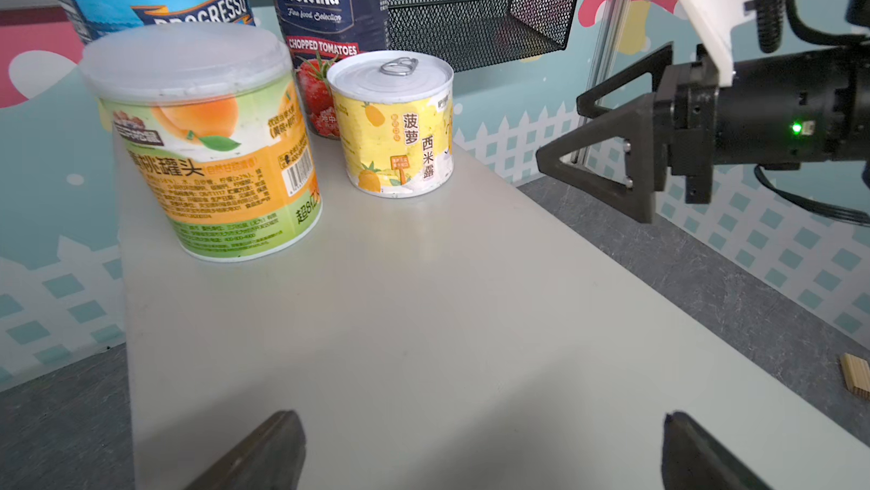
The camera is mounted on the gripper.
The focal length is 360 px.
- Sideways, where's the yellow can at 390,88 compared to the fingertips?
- 0.048 metres to the left or so.
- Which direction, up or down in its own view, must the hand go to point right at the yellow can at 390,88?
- That's a move up.
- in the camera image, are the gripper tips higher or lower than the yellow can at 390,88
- In the camera image, the gripper tips appear lower than the yellow can at 390,88.
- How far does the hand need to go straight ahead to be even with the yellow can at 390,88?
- The yellow can at 390,88: 0.158 metres.
